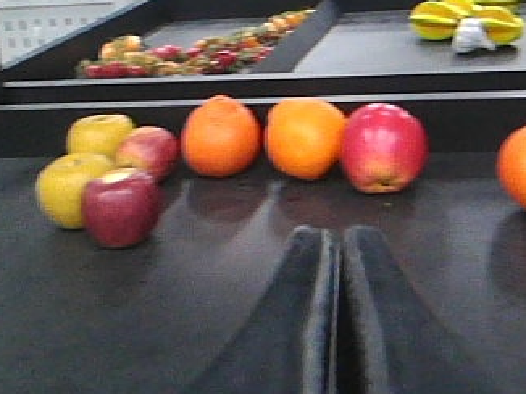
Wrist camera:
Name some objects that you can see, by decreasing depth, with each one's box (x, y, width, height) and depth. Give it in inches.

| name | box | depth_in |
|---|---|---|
| yellow apple | [66, 113, 70, 45] | 38.4 |
| red apple | [115, 126, 64, 55] | 37.0 |
| orange fruit | [179, 95, 82, 83] | 36.5 |
| orange fruit | [265, 97, 80, 84] | 35.0 |
| yellow lemon | [35, 153, 80, 76] | 33.0 |
| red apple | [340, 103, 89, 91] | 32.7 |
| red apple | [82, 168, 81, 81] | 30.8 |

